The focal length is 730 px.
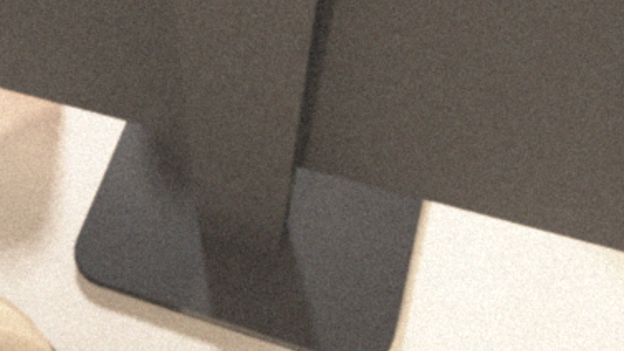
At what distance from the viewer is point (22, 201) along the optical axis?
1.665 ft

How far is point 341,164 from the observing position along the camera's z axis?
419 millimetres

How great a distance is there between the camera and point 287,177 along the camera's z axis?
15.33 inches

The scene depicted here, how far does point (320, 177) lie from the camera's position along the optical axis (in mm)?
528

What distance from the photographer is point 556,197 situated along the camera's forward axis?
396mm

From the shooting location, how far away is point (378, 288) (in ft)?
1.630

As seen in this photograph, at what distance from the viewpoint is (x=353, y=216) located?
518 millimetres

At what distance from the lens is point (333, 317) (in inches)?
19.10

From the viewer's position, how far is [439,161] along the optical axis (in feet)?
1.283
